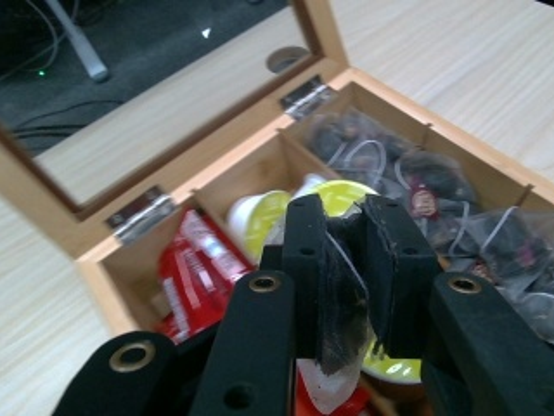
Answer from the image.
Pixel 68,71 vs pixel 225,172: how much deeper into the scene is the first?
Pixel 68,71 is 142.0 cm farther back.
Work out how far pixel 284,82 is from the camera's viewpoint.
Looks like 26.2 cm.
70 cm: is pixel 12,84 farther than that from the camera? Answer yes or no.
Yes
